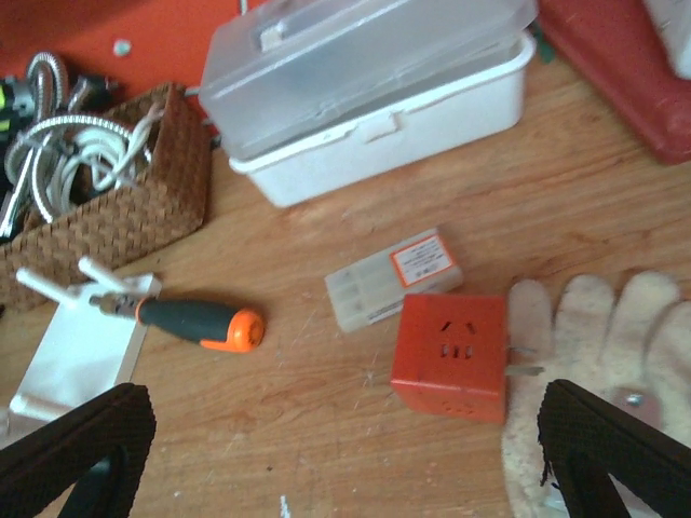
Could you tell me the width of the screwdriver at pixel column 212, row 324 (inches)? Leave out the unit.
1.2

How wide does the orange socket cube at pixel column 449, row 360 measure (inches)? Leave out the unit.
2.3

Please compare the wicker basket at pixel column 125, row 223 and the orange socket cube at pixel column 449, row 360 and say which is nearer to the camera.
orange socket cube

